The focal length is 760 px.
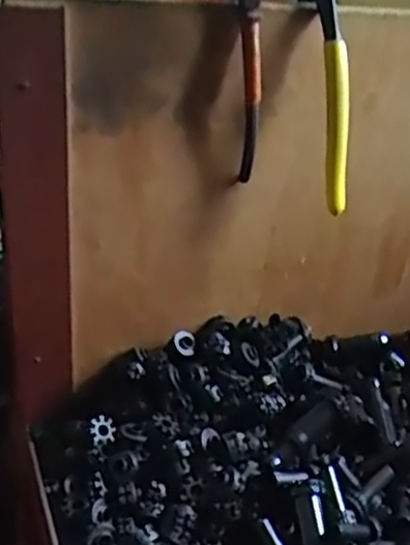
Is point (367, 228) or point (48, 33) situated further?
point (367, 228)

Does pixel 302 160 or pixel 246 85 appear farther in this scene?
pixel 302 160

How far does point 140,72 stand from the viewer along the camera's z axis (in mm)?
438

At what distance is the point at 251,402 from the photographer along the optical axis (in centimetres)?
49.8

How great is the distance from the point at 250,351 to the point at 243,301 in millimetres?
44

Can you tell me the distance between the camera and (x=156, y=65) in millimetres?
443

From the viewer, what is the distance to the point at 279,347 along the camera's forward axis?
0.53 meters

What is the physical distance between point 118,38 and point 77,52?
24mm

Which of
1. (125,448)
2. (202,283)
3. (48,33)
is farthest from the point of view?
(202,283)

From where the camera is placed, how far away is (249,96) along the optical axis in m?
0.47

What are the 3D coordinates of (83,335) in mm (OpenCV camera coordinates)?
(-81, 43, 514)

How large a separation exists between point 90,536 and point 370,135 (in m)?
0.32

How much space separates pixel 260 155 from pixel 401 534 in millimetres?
251

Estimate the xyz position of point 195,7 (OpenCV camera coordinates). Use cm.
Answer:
(-0.5, -14.9, 43.6)

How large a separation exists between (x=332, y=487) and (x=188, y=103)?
0.25 metres

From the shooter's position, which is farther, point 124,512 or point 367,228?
point 367,228

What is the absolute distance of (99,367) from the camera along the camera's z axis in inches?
20.96

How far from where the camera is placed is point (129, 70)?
433 mm

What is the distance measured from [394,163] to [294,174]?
3.31 inches

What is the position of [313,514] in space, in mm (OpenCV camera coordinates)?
(63, 140, 430)

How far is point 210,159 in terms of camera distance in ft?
1.59

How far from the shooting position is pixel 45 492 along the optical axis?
0.48 m

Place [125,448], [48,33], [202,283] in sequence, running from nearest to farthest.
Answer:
[48,33], [125,448], [202,283]
